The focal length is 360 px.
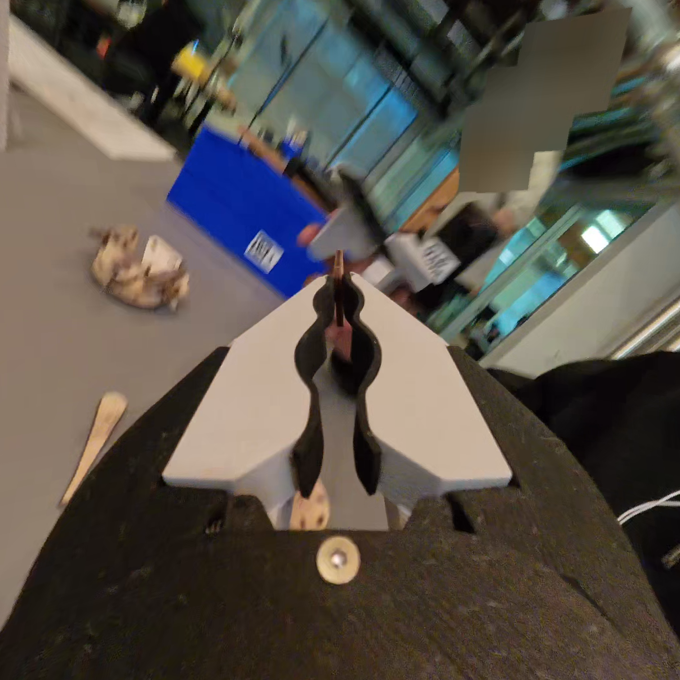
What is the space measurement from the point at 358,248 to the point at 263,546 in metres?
0.26

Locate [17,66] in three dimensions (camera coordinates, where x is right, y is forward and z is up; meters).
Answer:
(-0.383, 0.412, 0.328)

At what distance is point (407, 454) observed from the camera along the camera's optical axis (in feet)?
0.23

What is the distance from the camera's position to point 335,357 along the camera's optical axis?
0.42 meters

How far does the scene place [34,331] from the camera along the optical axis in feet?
0.62

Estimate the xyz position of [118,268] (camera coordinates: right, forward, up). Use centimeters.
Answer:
(-14.5, 23.7, 4.8)

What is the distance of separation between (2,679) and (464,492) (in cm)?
6.6

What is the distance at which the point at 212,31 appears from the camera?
437.3cm

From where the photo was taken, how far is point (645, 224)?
2724 mm

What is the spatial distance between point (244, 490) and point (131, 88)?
255.2 cm

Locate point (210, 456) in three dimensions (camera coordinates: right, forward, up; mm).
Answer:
(-24, 70, -21)

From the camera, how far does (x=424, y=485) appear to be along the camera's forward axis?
67 mm

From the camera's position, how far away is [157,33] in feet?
5.50

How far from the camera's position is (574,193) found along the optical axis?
3.70 meters

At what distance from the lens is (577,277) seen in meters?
2.94
